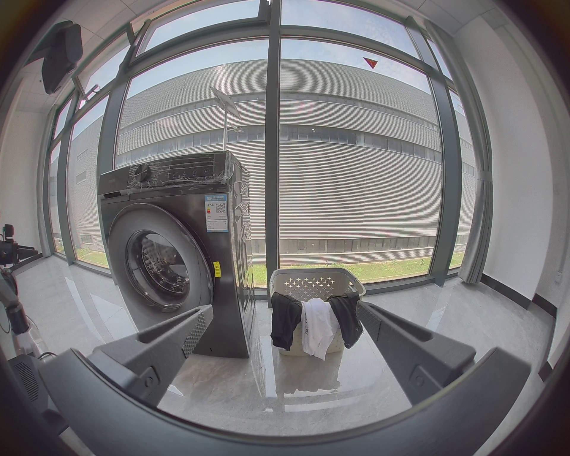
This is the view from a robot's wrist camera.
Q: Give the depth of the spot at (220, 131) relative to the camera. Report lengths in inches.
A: The estimated depth of the spot at (220, 131) from the camera is 34.3 inches.
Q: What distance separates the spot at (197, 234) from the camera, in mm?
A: The camera is separated from the spot at (197, 234) by 432 millimeters.
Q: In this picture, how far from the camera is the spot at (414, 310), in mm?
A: From where the picture was taken, the spot at (414, 310) is about 780 millimeters away.
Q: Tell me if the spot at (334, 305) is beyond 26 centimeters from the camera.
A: yes
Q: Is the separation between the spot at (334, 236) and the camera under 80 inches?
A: yes
